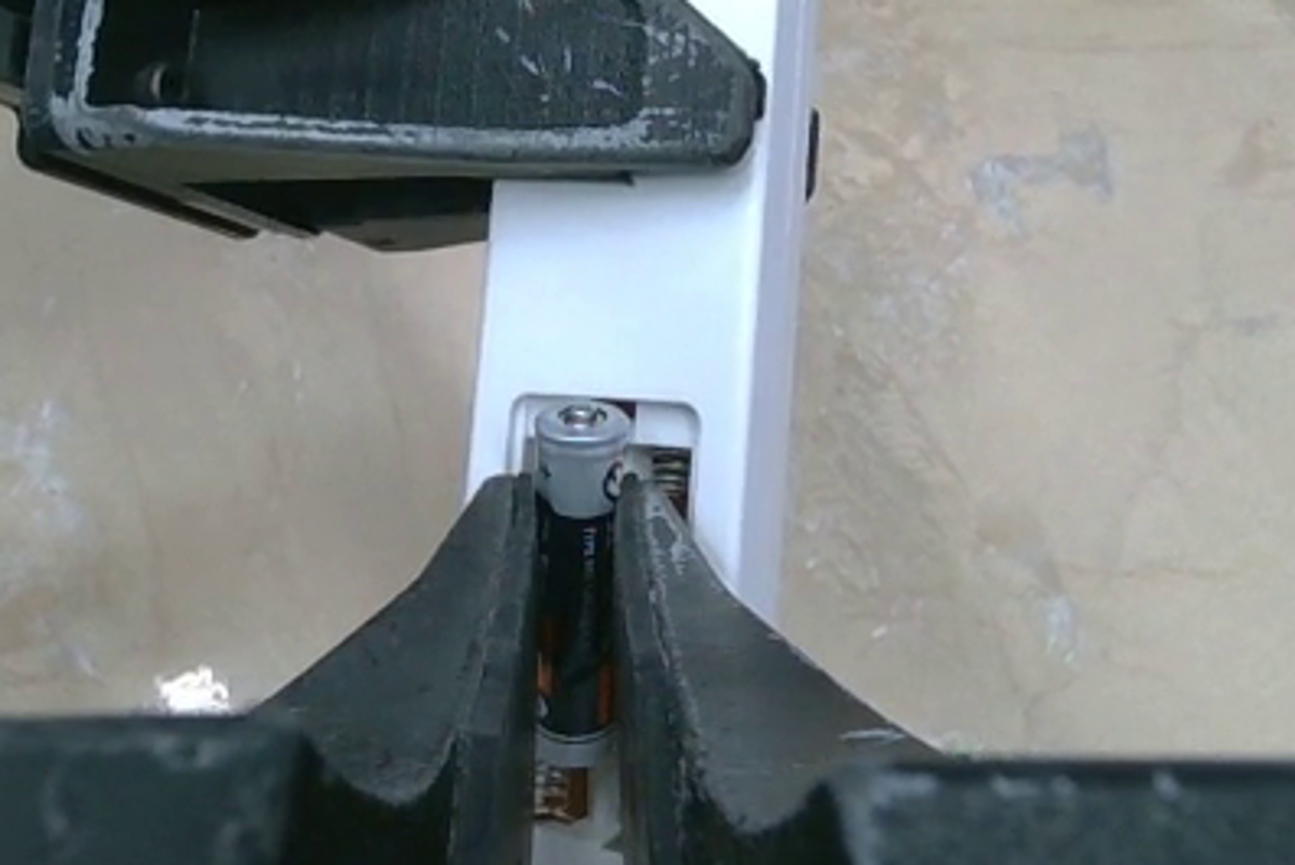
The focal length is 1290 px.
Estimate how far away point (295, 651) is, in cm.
41.3
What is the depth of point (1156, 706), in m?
0.40
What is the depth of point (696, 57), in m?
0.14
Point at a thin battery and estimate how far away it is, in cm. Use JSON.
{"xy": [582, 439], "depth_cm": 14.0}
